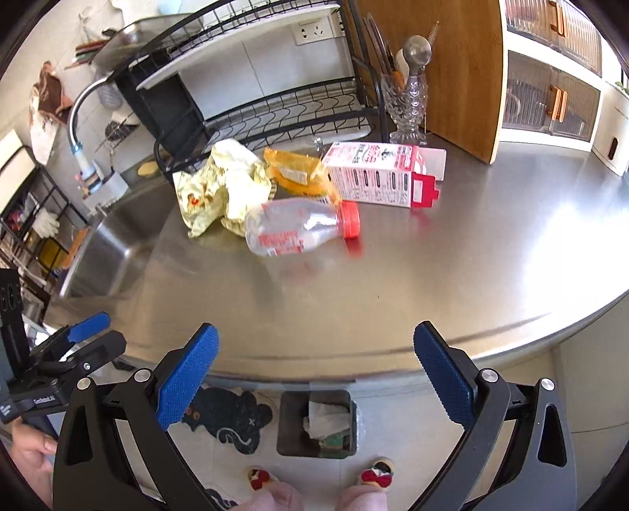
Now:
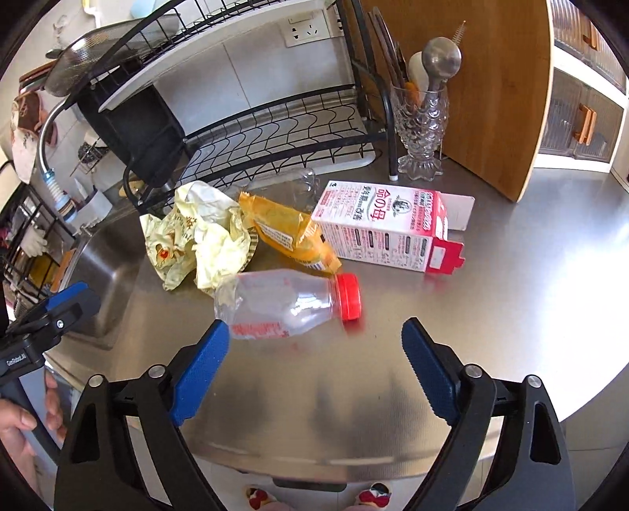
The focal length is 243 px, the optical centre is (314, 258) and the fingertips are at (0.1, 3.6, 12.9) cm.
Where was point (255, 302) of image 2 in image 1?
[277, 221]
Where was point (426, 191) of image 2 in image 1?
[407, 146]
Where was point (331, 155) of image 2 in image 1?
[335, 128]
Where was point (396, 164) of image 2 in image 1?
[388, 136]
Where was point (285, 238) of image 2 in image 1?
[301, 175]
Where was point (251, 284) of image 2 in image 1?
[273, 211]
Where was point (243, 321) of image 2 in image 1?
[268, 232]
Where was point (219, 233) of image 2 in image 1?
[246, 178]
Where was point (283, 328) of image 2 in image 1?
[299, 238]
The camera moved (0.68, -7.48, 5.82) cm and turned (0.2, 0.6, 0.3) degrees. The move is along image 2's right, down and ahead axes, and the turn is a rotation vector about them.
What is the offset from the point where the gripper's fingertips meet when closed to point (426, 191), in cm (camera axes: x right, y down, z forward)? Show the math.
Match in image 1: (407, 146)
Lens distortion: too large to triangulate
Depth ~ 20.2 cm
Right of the camera ~ 10.5 cm
Down from the camera ~ -6.2 cm
From the fingertips = (right, down, depth) - fingertips = (10.5, -6.2, 20.2) - (0.1, 3.6, 12.9) = (10.4, -9.8, 7.3) cm
Would the fingertips close on that exact spot? no
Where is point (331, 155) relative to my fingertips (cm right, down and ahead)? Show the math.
Match in image 1: (335, 128)
Lens distortion: too large to triangulate
Depth ~ 29.1 cm
Right of the camera ~ 2.3 cm
Down from the camera ~ -13.2 cm
From the fingertips = (right, down, depth) - fingertips = (2.3, -13.2, 29.1) - (0.1, 3.6, 12.9) = (2.2, -16.8, 16.2) cm
Would the fingertips close on that exact spot? no
